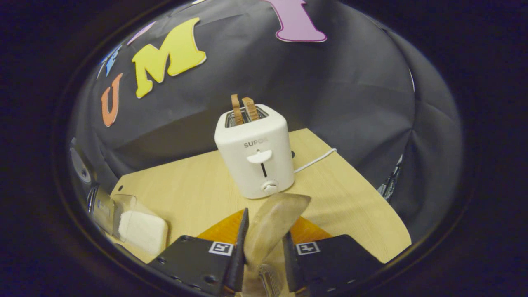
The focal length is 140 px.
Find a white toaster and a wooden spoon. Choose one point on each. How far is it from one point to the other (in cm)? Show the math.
White toaster: pixel (255, 156), depth ~ 20.5 cm
Wooden spoon: pixel (273, 220), depth ~ 7.4 cm
Offset across the image ~ 5.1 cm
Depth offset = 20.5 - 7.4 = 13.1 cm
Total distance = sqrt(offset across the image**2 + depth offset**2) = sqrt(5.1**2 + 13.1**2) = 14.1 cm
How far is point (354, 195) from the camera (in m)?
0.217
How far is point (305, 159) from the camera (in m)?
0.345
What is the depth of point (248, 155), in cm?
20.6
